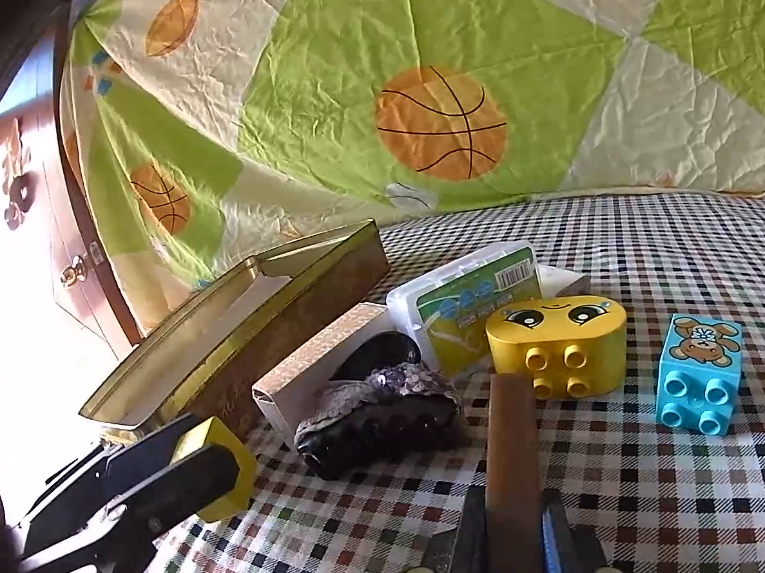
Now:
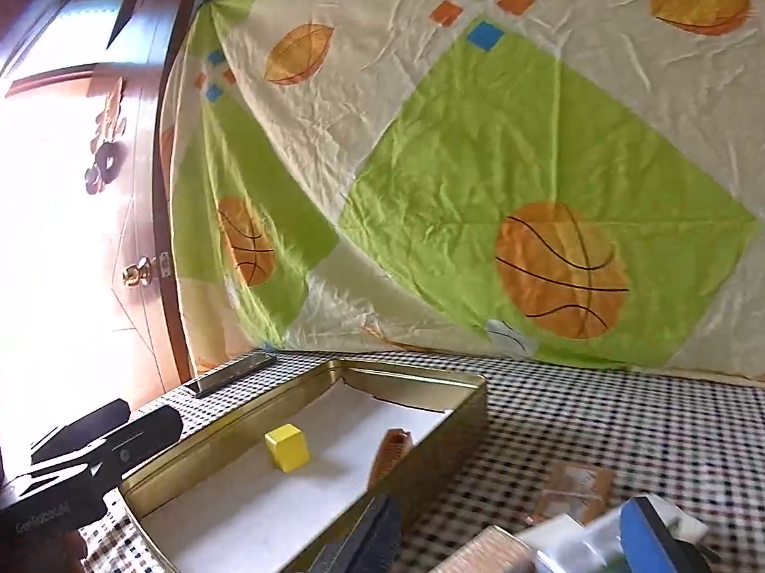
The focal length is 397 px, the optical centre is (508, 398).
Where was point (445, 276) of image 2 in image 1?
[338, 159]
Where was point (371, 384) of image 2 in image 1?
[285, 266]
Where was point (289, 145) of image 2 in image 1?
[180, 100]
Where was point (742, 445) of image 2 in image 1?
[642, 231]
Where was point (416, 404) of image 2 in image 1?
hidden
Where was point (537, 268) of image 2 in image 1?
[416, 126]
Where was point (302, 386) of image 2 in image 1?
[225, 287]
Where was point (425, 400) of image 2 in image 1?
hidden
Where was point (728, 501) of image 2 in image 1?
[621, 267]
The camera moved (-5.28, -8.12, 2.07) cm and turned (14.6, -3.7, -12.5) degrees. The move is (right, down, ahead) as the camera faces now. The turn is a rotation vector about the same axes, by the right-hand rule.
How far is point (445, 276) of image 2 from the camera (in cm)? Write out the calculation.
In image 1: (338, 159)
Lens distortion: too large to triangulate
Depth ≈ 47.3 cm
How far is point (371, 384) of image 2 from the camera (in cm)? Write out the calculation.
In image 1: (285, 266)
Lens distortion: too large to triangulate
Depth ≈ 41.2 cm
